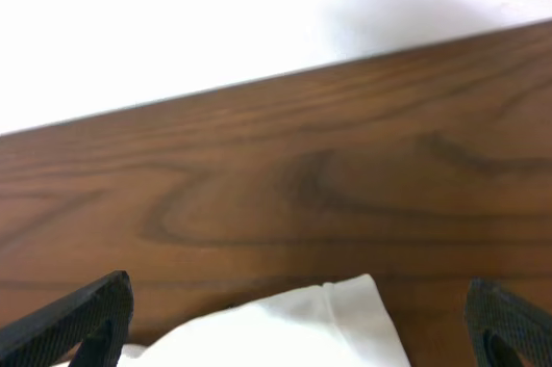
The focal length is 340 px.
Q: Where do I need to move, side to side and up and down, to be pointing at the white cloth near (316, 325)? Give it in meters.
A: 0.008 to the right / 0.051 down
